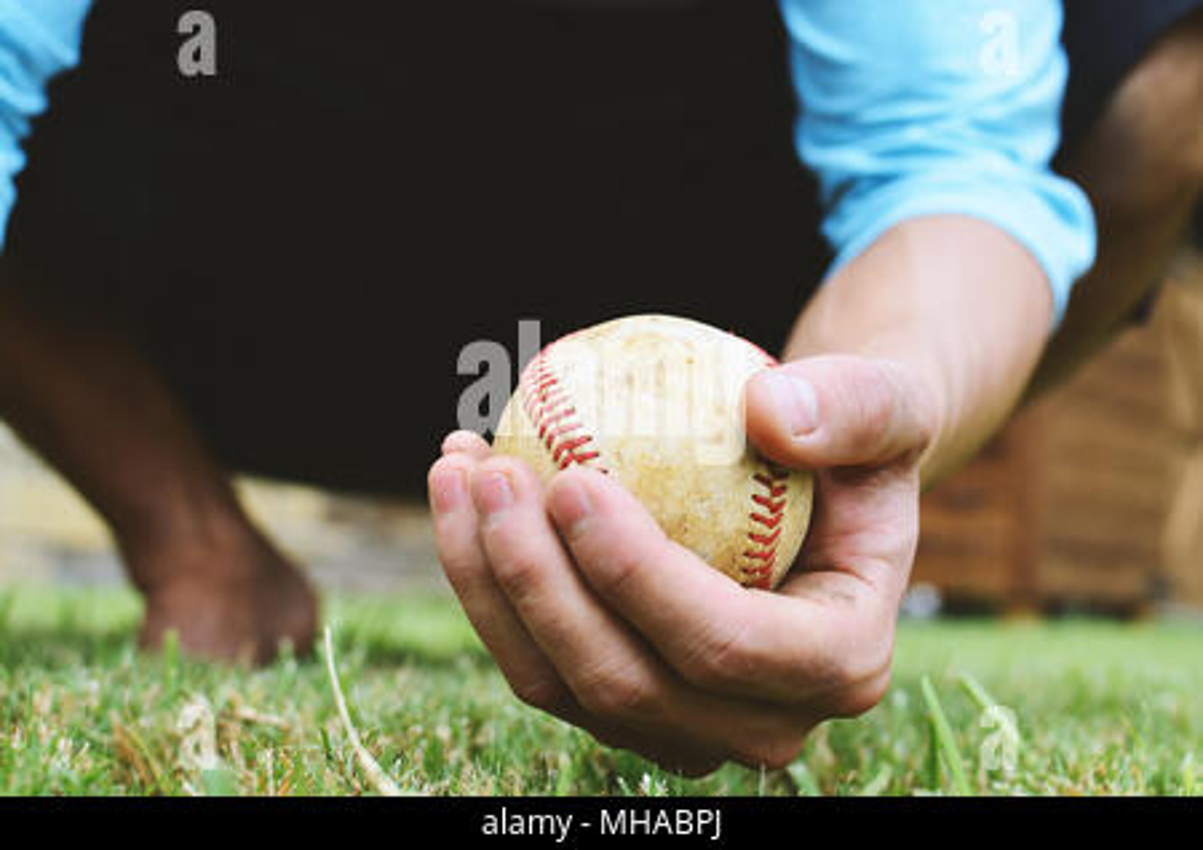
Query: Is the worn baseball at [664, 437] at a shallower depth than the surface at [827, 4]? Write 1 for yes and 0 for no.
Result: 1
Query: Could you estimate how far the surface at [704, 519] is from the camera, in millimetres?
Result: 404 mm
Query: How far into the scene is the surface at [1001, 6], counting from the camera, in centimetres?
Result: 53.0 cm
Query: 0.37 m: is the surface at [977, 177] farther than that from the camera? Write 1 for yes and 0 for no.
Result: 1
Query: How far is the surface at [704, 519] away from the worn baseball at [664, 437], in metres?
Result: 0.021 m
